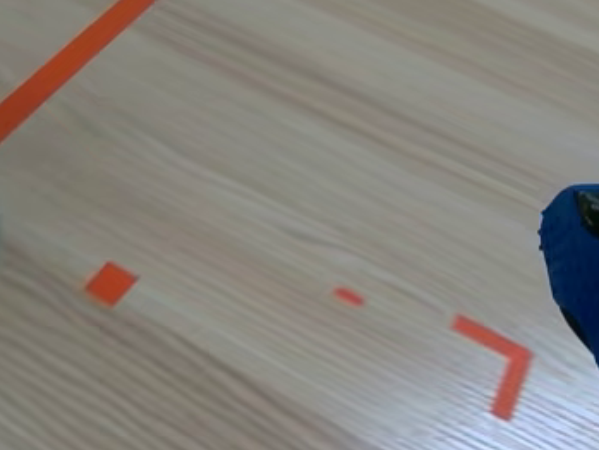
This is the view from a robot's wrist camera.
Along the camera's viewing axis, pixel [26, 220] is 35.7 centimeters out.
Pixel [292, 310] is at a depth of 34.4 centimeters.
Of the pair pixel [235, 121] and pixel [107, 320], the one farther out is pixel [235, 121].
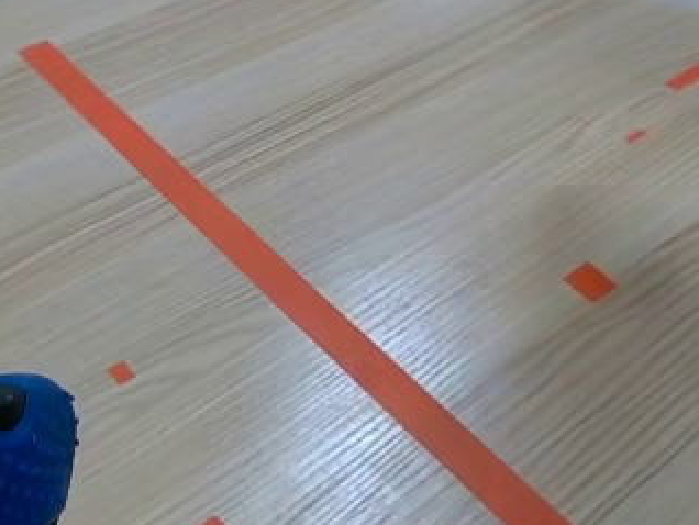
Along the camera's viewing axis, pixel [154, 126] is 47.1 centimeters out.
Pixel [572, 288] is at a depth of 40.3 centimeters.
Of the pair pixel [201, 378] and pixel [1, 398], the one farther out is pixel [201, 378].
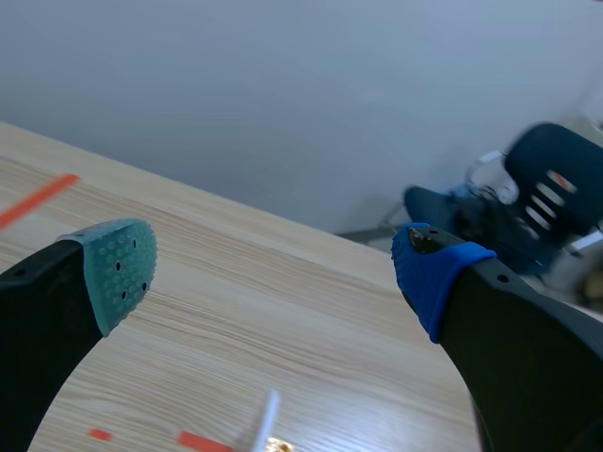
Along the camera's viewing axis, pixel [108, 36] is 78.3 centimeters out.
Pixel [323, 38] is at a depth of 100.2 centimeters.
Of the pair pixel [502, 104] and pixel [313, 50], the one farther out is pixel [502, 104].
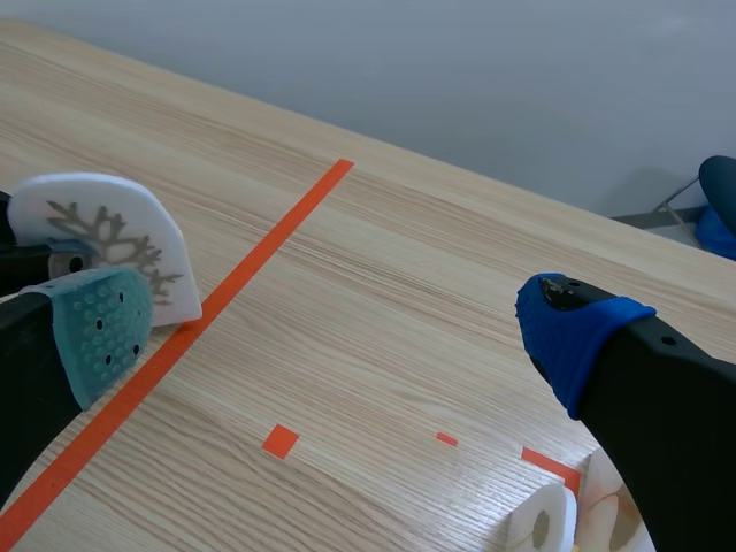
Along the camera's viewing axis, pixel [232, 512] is 28.5 centimeters out.
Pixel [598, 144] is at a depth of 126.0 centimeters.
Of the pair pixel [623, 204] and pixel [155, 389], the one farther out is pixel [623, 204].
